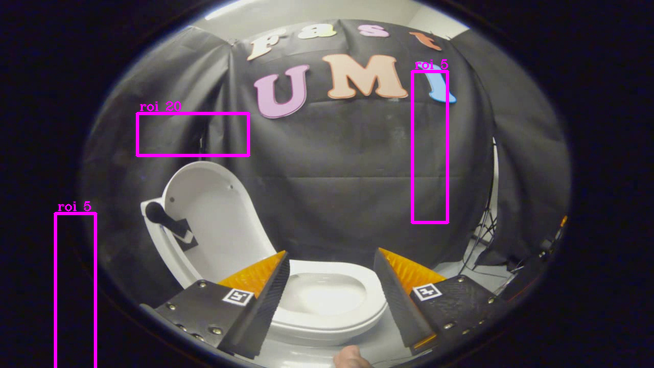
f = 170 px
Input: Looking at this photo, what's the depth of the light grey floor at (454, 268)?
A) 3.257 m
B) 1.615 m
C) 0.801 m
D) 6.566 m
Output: C
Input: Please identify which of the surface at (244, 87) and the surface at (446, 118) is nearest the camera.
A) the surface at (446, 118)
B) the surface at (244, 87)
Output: A
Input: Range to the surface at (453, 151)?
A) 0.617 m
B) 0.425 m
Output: A
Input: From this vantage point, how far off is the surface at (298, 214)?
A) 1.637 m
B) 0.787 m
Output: B
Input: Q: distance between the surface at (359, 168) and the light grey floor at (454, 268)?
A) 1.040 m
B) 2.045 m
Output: A
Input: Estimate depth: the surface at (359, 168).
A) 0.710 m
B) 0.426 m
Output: A
